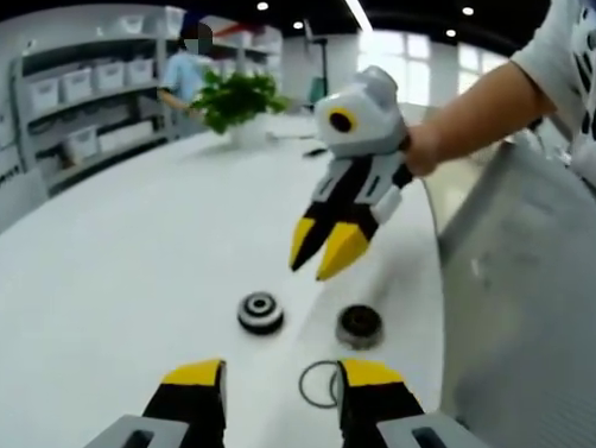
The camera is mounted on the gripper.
* **real distance the spot at pixel [413, 334] to the spot at pixel [329, 379]:** 94 millimetres
* **viewer distance to the spot at pixel [329, 379]:** 173 millimetres
* **distance the spot at pixel [311, 330] to the spot at pixel [229, 338]:** 76 millimetres
* **Euclidean distance the spot at pixel [236, 44] to the spot at pixel [470, 119]:** 3719 millimetres
* **the spot at pixel [241, 105] depth from viewpoint:** 777 millimetres
